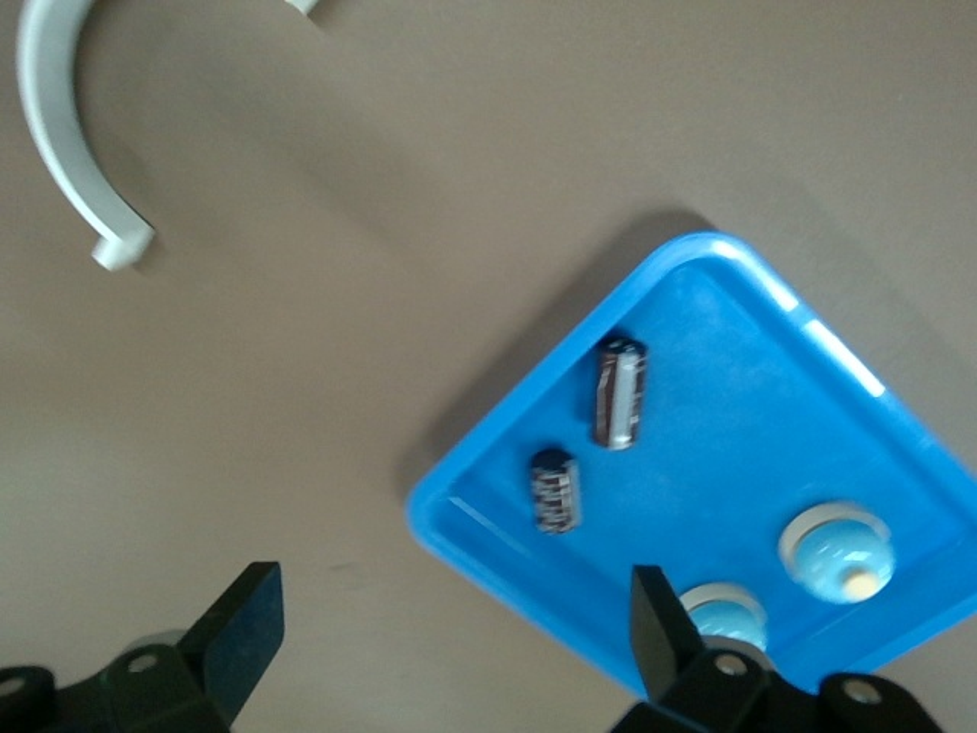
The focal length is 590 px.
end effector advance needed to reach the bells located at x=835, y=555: 7.9 inches
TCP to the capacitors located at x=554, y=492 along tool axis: 7.7 inches
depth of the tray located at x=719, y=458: 15.0 inches
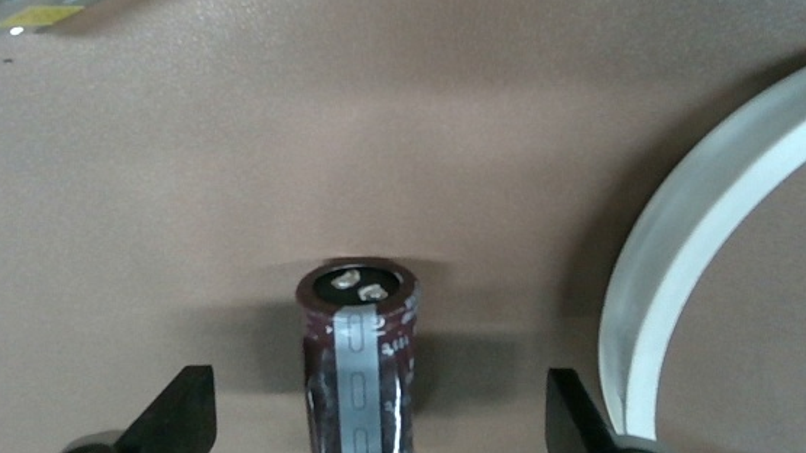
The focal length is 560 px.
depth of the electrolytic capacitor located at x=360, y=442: 5.3 inches
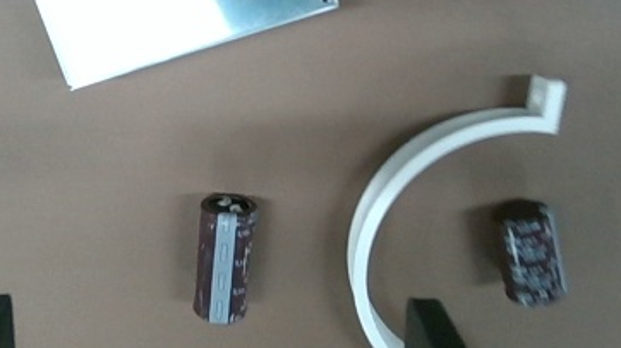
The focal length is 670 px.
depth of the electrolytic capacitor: 13.2 inches
